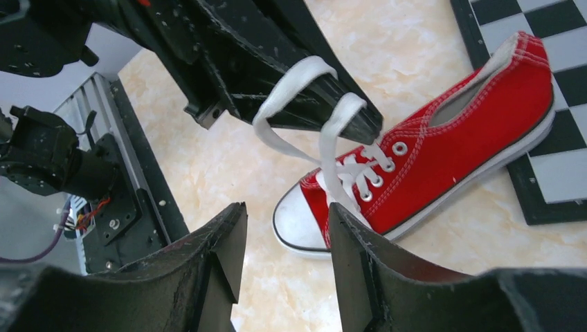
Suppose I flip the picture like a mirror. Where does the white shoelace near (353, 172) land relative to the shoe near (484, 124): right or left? right
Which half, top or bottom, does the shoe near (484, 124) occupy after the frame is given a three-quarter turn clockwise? top
